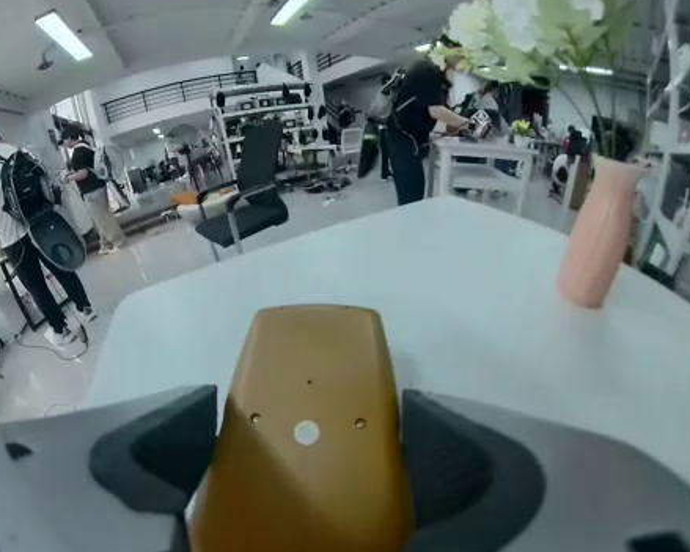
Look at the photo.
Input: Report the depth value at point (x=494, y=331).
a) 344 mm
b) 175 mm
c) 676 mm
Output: b
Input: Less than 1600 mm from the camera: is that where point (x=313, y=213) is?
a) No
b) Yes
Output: a
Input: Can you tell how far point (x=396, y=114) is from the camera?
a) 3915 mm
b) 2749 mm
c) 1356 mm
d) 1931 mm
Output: c
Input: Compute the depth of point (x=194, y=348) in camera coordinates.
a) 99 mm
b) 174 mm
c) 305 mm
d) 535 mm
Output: b
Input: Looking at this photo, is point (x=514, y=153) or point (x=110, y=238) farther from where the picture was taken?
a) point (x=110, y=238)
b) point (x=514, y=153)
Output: a
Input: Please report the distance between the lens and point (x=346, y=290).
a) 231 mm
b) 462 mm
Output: a
